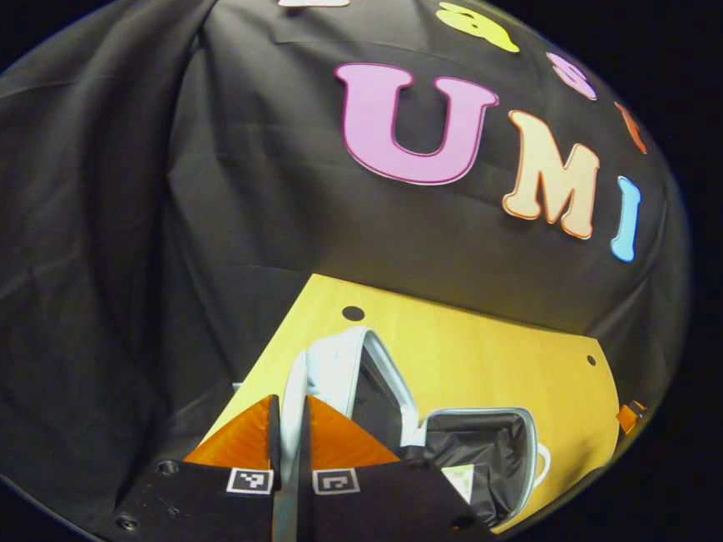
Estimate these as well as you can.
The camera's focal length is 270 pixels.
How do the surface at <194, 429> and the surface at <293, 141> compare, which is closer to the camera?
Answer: The surface at <293, 141>
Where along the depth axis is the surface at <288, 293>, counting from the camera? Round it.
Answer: 73 cm
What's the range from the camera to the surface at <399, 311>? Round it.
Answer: 66 cm
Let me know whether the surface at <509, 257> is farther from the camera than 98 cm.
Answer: No
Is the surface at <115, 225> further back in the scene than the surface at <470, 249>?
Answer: No
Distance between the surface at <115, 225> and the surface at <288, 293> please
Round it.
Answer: 50 cm
